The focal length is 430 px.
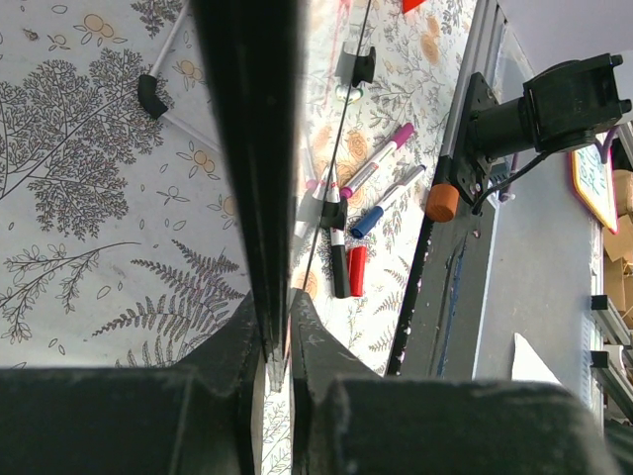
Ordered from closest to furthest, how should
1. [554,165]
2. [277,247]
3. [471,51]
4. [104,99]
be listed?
[277,247]
[104,99]
[471,51]
[554,165]

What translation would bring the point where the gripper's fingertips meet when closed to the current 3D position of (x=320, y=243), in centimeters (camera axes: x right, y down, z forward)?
(1.7, -1.5, 18.8)

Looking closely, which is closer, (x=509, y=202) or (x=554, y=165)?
(x=509, y=202)

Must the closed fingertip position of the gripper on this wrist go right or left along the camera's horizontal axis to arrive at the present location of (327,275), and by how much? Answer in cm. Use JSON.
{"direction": "right", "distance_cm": 2.3}

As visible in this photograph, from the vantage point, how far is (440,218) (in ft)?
1.493

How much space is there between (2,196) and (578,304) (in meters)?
0.836

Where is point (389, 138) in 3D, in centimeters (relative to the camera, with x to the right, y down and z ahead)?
(7.1, -9.9, 43.1)

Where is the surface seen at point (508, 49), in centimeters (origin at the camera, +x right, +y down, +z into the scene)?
(31.0, -30.4, 71.5)

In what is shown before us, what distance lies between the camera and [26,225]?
0.634 ft

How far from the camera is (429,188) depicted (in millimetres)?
471

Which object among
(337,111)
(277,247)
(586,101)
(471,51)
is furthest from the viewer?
(471,51)

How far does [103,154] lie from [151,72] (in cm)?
6.5

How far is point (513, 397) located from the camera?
34 millimetres

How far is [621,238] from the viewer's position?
2965 millimetres

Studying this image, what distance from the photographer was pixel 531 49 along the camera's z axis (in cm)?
77.6

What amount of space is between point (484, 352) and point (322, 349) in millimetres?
455

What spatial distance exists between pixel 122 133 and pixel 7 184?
6.7 cm

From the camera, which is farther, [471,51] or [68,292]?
[471,51]

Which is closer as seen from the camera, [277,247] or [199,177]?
[277,247]

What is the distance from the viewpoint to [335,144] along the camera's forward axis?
1.199 ft

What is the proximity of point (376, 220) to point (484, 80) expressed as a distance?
350 millimetres

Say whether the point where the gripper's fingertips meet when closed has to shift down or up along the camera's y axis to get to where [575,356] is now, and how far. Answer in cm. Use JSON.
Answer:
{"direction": "down", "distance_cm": 17.0}

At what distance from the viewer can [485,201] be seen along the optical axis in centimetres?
55.6

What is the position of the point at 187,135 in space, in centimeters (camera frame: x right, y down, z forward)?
(-8.3, -6.5, 26.5)

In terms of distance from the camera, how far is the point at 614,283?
10.108ft

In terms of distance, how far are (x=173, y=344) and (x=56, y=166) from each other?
11.4cm

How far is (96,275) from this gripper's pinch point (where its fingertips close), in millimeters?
119
